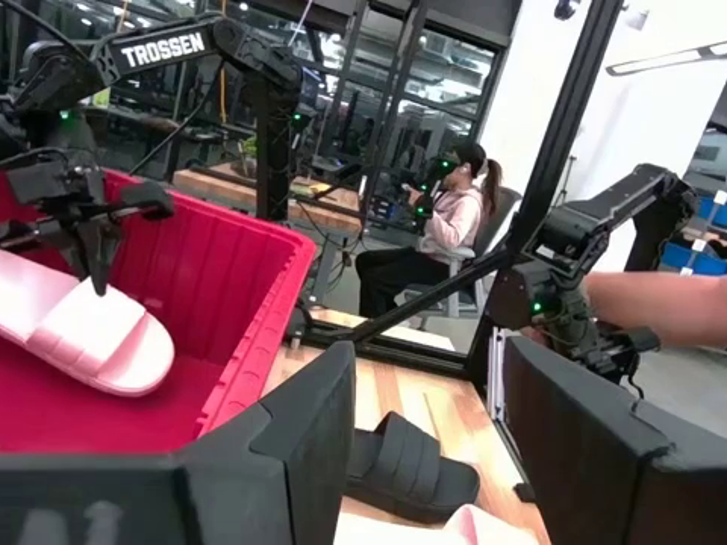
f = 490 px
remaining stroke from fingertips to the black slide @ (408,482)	29.1 cm
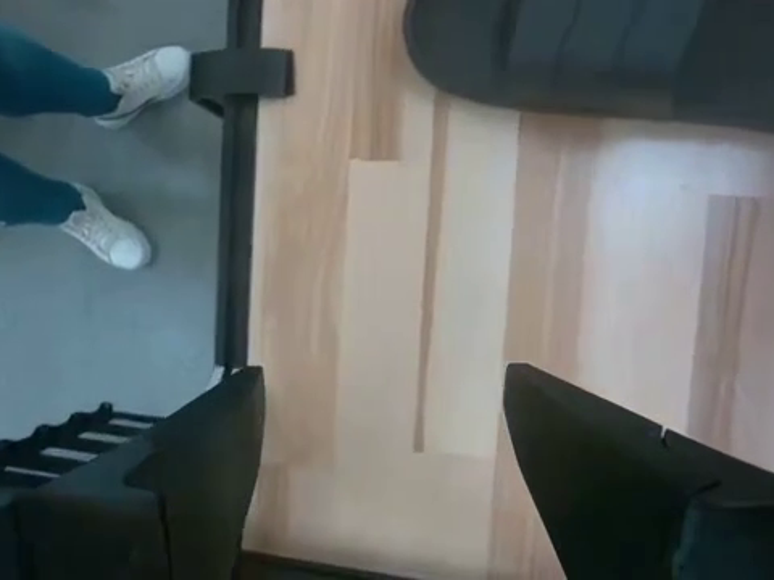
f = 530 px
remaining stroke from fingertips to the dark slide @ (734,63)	15.0 cm
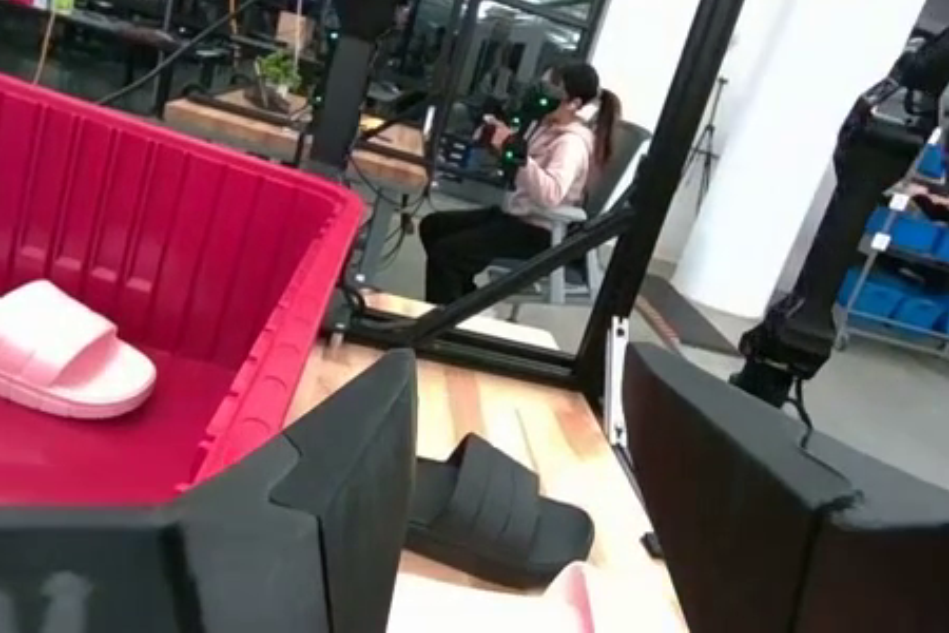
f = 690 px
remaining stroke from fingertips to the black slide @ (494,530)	29.6 cm
